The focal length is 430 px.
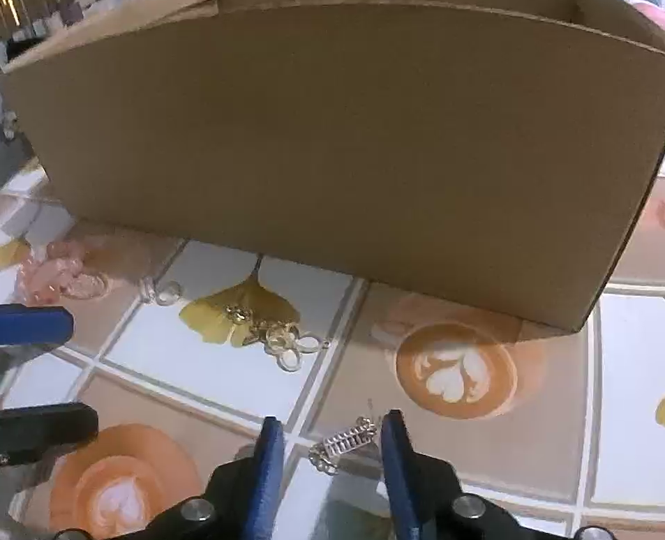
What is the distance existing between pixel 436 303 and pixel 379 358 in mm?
34

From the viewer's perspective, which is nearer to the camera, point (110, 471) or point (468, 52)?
point (468, 52)

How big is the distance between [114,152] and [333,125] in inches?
4.53

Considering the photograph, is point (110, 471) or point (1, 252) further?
point (1, 252)

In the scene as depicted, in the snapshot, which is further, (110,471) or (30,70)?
(30,70)

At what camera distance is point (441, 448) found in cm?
12.7

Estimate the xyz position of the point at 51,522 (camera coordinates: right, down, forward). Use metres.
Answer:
(-0.108, 0.091, 0.115)

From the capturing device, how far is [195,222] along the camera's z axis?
0.20 m

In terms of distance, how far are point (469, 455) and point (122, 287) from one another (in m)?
0.17

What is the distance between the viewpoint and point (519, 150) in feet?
0.35

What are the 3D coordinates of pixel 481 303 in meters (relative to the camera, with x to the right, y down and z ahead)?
(0.058, 0.012, 0.161)

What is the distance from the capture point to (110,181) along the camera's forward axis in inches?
7.85

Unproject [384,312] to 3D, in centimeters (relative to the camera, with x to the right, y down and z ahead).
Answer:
(2.0, 1.6, 16.8)

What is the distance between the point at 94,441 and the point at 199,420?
0.152 ft

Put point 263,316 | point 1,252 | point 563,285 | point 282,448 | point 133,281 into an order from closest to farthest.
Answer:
1. point 282,448
2. point 563,285
3. point 263,316
4. point 133,281
5. point 1,252

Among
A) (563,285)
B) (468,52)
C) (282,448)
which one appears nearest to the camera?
(468,52)

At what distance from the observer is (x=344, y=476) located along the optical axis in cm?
12.4

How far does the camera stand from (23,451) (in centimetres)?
10.6

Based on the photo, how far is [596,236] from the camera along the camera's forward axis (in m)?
0.12

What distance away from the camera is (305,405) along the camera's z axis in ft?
0.47

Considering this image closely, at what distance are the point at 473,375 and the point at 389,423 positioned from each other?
4.8cm

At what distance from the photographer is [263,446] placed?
101 mm

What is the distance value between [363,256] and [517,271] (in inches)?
2.36
